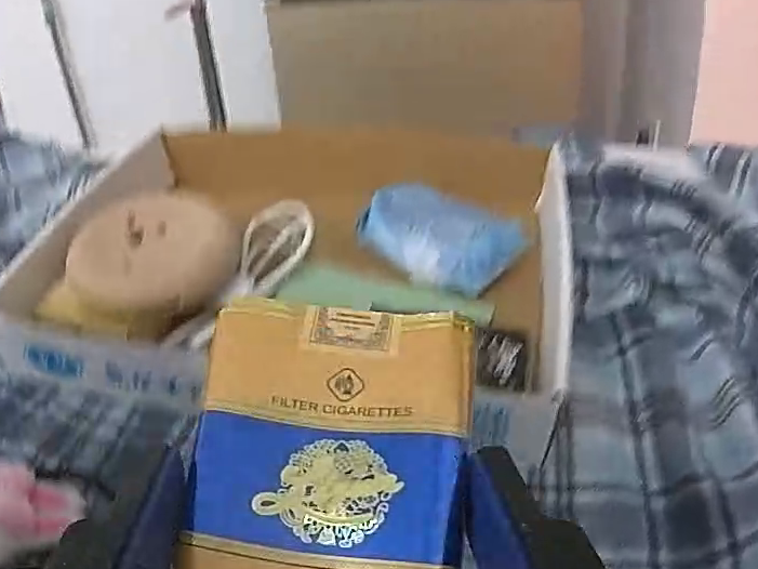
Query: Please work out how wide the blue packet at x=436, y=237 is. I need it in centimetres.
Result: 4.4 cm.
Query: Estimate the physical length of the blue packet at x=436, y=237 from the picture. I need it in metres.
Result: 0.076 m.
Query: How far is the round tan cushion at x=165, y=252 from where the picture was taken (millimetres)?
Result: 292 mm.
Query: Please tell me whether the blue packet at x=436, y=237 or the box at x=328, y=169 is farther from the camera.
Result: The box.
